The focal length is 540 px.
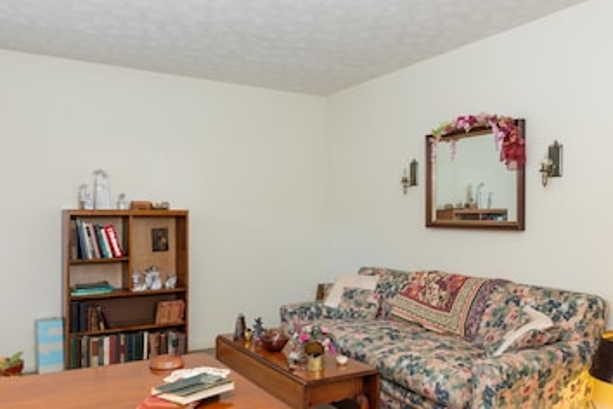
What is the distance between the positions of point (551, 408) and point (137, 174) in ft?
12.1

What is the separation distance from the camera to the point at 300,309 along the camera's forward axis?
14.2ft

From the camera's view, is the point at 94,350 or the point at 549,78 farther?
the point at 94,350

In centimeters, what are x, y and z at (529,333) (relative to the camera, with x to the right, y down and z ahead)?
(117, 68, 273)

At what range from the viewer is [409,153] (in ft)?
15.1

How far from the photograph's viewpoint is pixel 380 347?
320 cm

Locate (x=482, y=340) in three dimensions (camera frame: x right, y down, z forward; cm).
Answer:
(111, 86, 331)

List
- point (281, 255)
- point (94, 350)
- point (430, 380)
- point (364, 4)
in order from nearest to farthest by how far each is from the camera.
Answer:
point (430, 380), point (364, 4), point (94, 350), point (281, 255)

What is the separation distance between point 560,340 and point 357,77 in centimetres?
296

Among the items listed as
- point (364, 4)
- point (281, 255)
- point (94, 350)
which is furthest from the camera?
point (281, 255)

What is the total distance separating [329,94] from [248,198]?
137 cm

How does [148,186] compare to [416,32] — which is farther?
[148,186]

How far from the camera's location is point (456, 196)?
4.08 m

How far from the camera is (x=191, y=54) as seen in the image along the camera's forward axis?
4.33 metres

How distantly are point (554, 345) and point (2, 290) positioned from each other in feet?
13.0

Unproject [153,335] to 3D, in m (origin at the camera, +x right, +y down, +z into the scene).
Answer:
(-1.23, 1.06, 4.34)

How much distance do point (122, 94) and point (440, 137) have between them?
269cm

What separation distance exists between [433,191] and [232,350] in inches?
79.4

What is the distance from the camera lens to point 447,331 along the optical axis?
11.6ft

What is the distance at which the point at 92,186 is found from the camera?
179 inches

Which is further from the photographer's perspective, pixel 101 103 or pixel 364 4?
pixel 101 103

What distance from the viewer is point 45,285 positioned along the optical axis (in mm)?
4391

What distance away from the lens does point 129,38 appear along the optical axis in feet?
13.1
